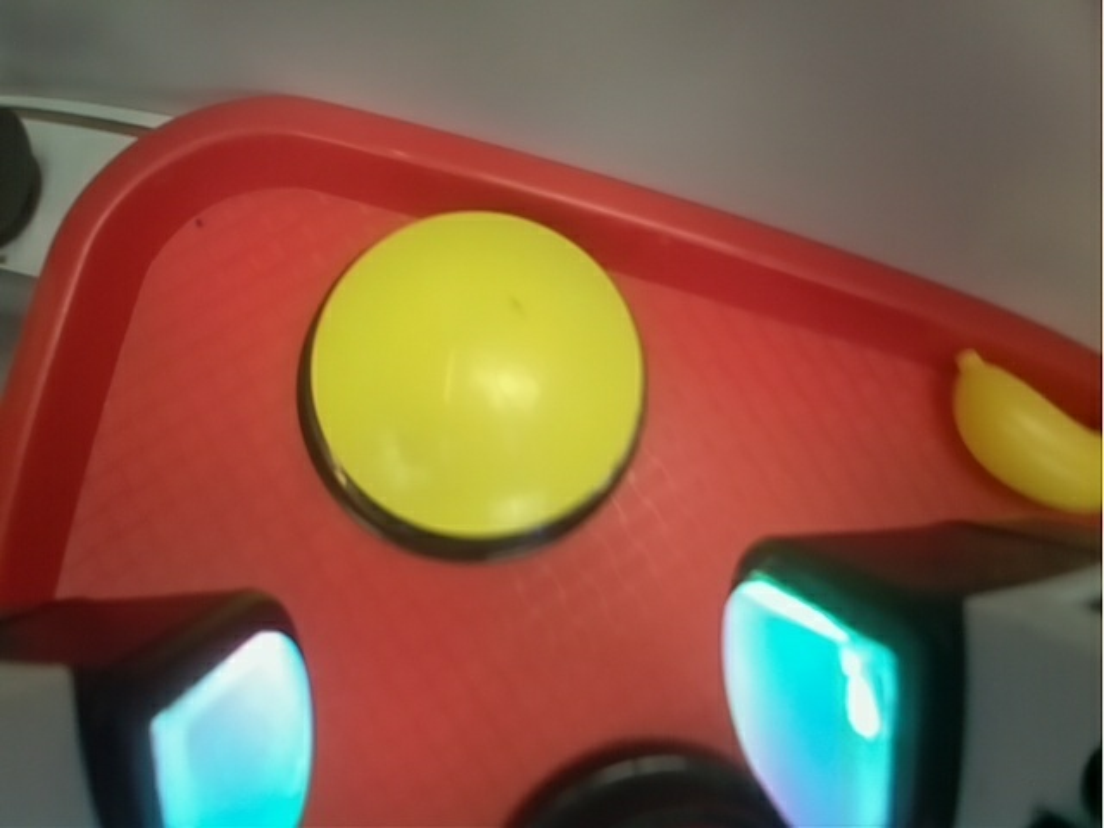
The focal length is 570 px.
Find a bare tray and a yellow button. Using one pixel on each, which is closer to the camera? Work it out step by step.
Bare tray: pixel (104, 397), depth ≈ 14.0 cm
Yellow button: pixel (475, 370), depth ≈ 11.4 cm
Comparison: 11.4 < 14.0
Answer: yellow button
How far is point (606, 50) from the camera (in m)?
0.116
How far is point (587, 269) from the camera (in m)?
0.124
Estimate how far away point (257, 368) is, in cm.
14.6
